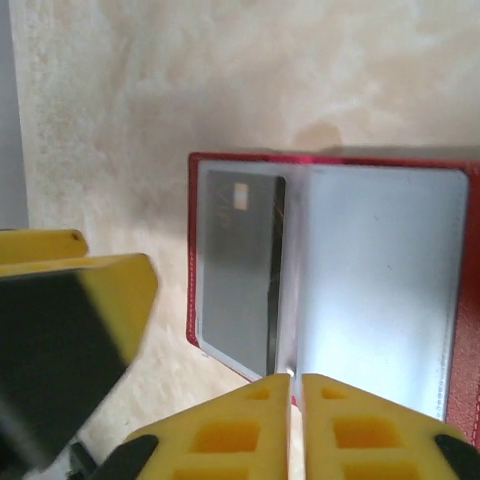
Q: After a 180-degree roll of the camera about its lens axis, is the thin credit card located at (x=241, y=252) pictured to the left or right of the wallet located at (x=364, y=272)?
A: right
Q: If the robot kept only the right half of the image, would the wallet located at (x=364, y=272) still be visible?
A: yes
